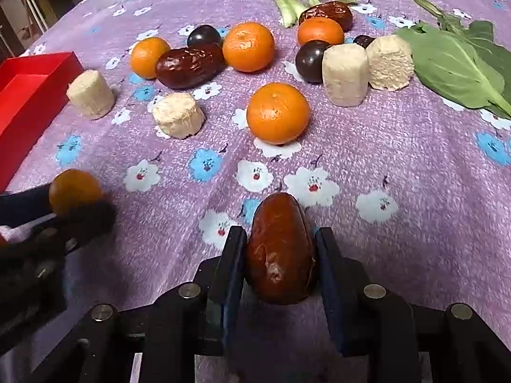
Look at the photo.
> What's the minimum gripper opening that fits around the red date?
(A) 0.006 meters (B) 0.026 meters (C) 0.015 meters (D) 0.009 meters
B
> What is the depth value of the red date?
(A) 0.051 meters (B) 0.099 meters (C) 0.192 meters
B
